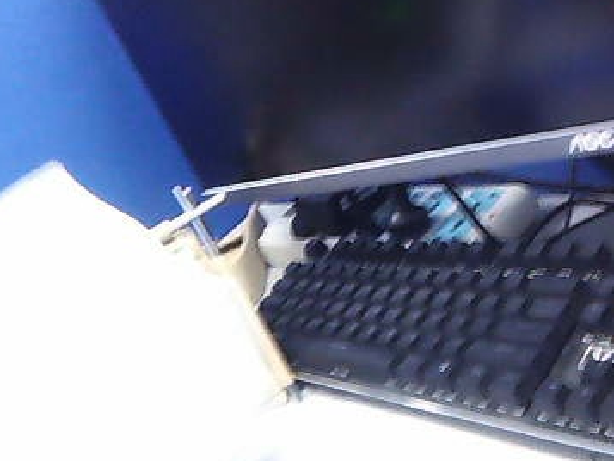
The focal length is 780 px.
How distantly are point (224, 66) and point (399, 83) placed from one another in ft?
0.427

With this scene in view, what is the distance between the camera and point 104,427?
1.089ft

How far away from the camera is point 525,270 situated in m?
0.502

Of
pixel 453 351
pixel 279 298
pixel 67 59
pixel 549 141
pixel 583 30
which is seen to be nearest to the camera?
pixel 583 30

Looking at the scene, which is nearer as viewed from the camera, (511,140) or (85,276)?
(85,276)

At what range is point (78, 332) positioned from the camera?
1.067 feet

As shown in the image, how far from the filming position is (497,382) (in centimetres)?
44.1

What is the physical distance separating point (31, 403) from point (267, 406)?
28.4 centimetres

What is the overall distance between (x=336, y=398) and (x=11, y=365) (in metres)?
0.291

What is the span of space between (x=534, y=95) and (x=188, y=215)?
0.882ft

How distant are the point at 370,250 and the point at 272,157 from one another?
12.8 centimetres

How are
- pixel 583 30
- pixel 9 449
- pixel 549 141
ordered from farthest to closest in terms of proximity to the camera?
1. pixel 549 141
2. pixel 583 30
3. pixel 9 449

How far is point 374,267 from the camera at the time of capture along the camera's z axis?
0.602 metres

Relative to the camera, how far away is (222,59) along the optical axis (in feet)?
1.704

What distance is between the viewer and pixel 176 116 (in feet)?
1.896

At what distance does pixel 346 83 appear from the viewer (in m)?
0.477

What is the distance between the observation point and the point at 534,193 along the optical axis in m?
0.629

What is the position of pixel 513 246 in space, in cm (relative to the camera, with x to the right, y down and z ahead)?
(13.8, 1.1, 52.4)

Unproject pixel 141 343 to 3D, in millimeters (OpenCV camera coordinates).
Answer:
(-72, 49, 340)

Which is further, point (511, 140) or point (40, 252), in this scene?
point (511, 140)

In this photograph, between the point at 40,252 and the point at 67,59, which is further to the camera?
the point at 67,59

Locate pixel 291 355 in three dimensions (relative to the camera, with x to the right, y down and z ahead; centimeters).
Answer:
(-1.1, 9.2, 57.8)

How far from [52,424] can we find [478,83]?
0.910ft
